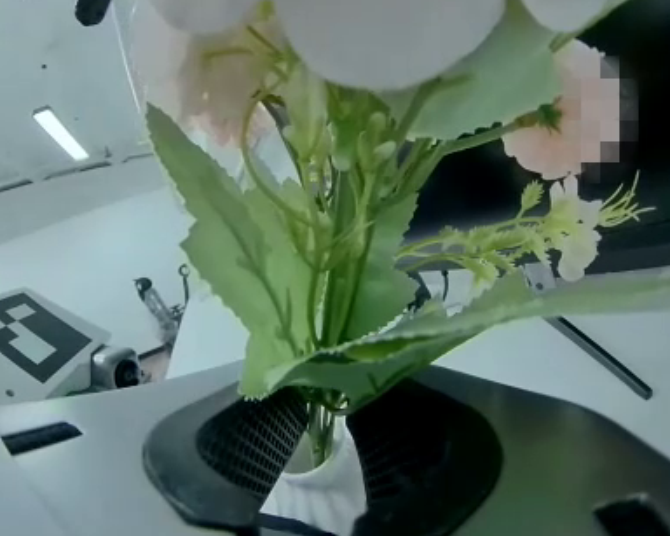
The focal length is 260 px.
How far is pixel (131, 308) from where the picture was taken? Tell me briefly. Estimated at 3.11 metres.
Guess how far pixel (218, 357) is from the lens. Tell me briefly. Maybe 0.62 metres.
What's the distance from my viewpoint to pixel (170, 252)? Tell me briefly. Around 3.41 metres.
Is pixel (136, 133) out past 1 metre from the camera? Write 1 for yes and 0 for no. 1
please estimate depth for pixel (143, 344)
Tell me briefly. Around 3.17 metres.
Is pixel (522, 322) further away from the camera than pixel (133, 206)? Write 1 for yes and 0 for no. 0
